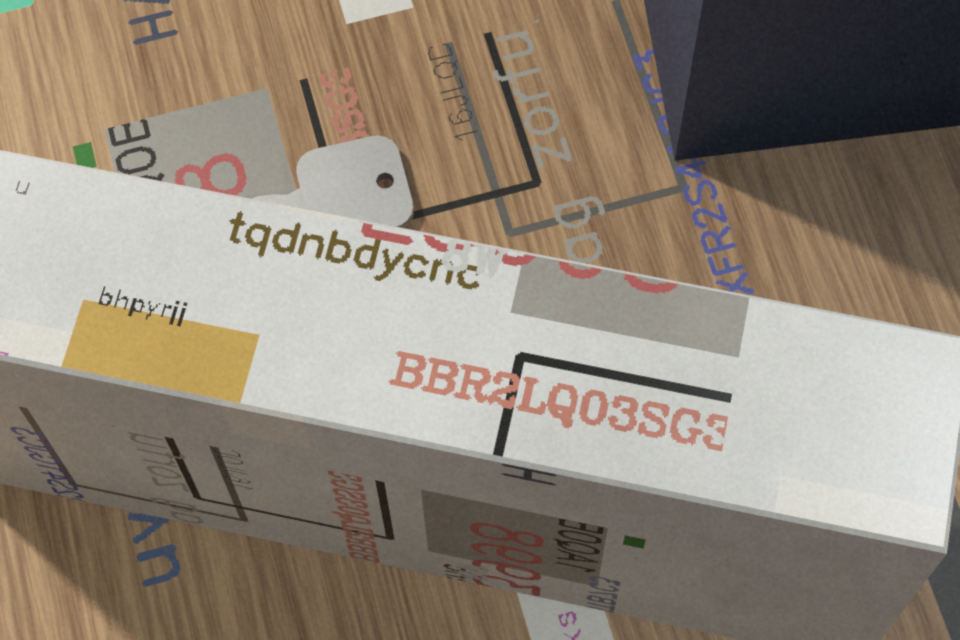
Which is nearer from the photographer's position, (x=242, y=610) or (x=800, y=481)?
(x=800, y=481)

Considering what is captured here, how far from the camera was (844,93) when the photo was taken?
41.6 cm

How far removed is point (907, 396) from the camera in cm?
32.4

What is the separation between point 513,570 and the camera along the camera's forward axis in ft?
1.25

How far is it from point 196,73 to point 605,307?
0.503ft

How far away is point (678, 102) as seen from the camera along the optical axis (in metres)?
0.42

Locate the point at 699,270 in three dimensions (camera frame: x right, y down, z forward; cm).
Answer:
(4.8, -1.1, 42.4)

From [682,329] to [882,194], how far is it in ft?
0.39

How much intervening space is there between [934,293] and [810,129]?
46 mm

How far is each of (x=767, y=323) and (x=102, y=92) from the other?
0.18 meters

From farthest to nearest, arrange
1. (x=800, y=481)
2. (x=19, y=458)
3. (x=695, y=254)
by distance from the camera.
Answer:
(x=695, y=254) > (x=19, y=458) > (x=800, y=481)

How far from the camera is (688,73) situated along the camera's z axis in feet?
1.31

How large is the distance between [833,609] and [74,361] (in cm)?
14.5

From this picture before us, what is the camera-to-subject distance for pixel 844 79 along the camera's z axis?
410mm

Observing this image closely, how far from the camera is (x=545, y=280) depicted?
1.093 ft

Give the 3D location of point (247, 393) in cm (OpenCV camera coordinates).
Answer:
(-3.9, 1.2, 32.5)

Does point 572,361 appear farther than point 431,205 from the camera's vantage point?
No

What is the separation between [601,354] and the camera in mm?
328

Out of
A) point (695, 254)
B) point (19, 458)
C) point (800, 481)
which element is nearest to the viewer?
point (800, 481)

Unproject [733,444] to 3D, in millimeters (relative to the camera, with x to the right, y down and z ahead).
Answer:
(42, 21, 321)

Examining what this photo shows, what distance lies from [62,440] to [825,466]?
144 millimetres

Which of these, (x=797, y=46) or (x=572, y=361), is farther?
(x=797, y=46)

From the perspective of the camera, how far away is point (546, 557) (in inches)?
14.44
